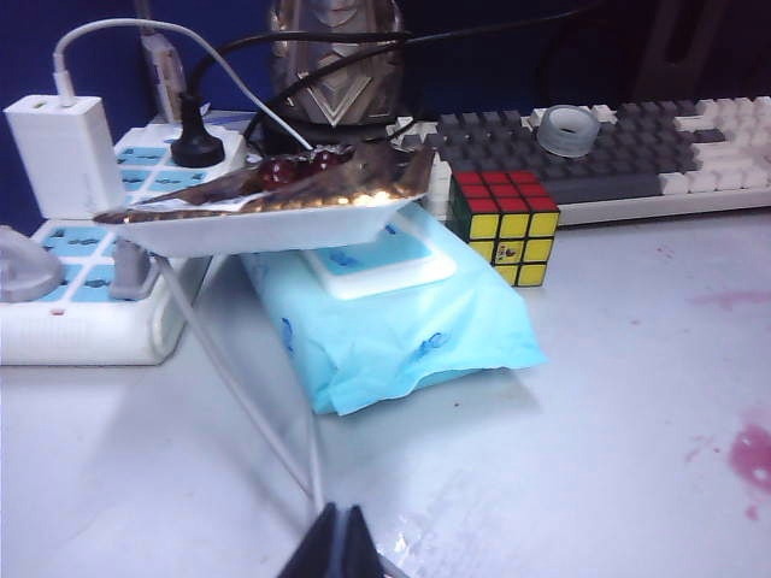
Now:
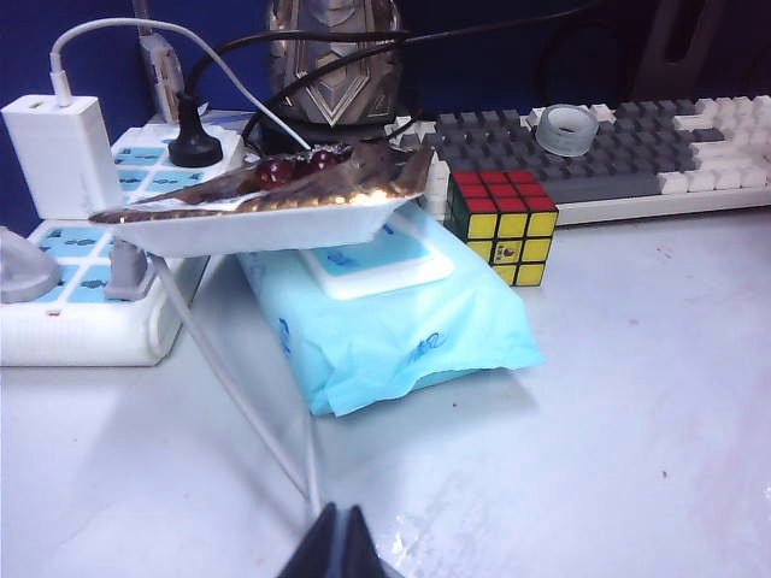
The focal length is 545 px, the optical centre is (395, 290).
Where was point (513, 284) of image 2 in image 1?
[515, 284]
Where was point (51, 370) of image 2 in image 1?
[54, 369]
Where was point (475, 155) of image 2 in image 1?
[476, 156]
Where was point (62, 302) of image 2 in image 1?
[65, 302]
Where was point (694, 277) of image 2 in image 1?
[695, 277]
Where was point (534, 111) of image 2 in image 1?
[535, 111]
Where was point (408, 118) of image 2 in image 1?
[410, 119]
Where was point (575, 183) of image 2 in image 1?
[576, 184]
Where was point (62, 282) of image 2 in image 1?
[65, 281]
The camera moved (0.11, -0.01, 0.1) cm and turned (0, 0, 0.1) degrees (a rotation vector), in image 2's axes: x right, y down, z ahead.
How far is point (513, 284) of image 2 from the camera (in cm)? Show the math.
In image 1: (515, 284)
Lens distortion: small
Corrected for the turn = (515, 284) rotated by (0, 0, -0.1) degrees = (515, 284)
Shift in x = 515 − 513 = 2 px, too small to triangulate
Depth ≈ 35.4 cm
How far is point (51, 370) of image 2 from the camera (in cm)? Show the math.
In image 1: (54, 369)
Lens distortion: small
Corrected for the turn = (54, 369) rotated by (0, 0, -0.1) degrees = (54, 370)
Shift in x = 54 − 51 = 3 px, too small to triangulate
Depth ≈ 28.3 cm
